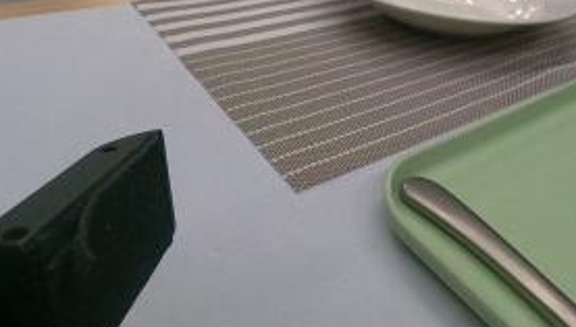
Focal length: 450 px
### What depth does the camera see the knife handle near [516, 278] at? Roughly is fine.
15 cm from the camera.

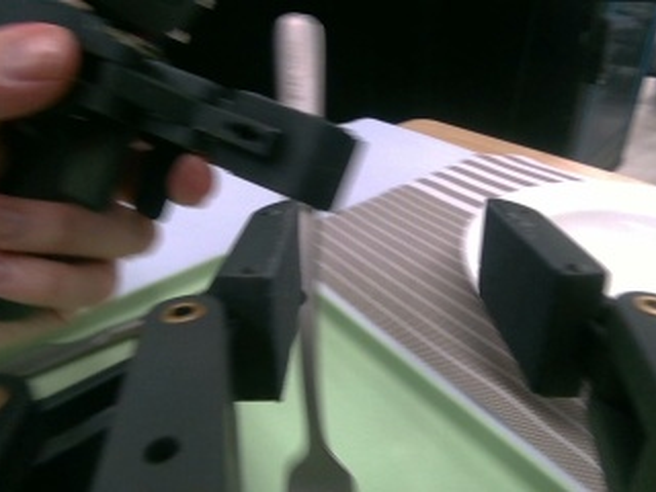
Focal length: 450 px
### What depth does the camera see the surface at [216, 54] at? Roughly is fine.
101 cm from the camera.

